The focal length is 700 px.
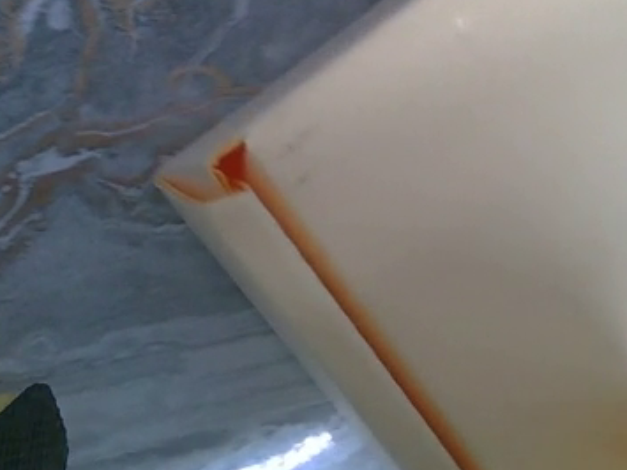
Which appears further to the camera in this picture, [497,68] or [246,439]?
[246,439]

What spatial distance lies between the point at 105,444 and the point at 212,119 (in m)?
0.05

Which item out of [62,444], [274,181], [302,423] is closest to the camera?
[274,181]

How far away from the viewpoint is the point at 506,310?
0.283 feet

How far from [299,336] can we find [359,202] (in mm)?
18

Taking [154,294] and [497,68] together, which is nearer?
[497,68]

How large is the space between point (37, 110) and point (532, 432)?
82 mm

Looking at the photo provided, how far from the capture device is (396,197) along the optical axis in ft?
0.27

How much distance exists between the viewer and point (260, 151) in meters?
0.08

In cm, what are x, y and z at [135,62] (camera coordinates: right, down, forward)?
(-2.7, -2.6, 10.6)

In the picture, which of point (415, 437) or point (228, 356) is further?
point (228, 356)

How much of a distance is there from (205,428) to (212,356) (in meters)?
0.01

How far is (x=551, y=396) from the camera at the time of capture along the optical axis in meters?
0.09

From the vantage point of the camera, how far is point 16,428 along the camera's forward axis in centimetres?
8.7

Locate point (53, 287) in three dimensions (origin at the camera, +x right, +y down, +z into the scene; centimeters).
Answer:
(-3.9, 0.8, 10.6)

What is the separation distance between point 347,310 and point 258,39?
0.05m

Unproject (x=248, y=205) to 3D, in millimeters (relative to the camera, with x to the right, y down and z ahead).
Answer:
(-7, -3, 79)

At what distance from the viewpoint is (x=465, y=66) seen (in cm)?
8.4

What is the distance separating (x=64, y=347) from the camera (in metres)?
0.11

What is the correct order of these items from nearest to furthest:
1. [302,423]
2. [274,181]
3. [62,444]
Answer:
[274,181], [62,444], [302,423]

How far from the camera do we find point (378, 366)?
3.30 inches

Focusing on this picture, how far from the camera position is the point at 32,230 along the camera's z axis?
10.4 cm
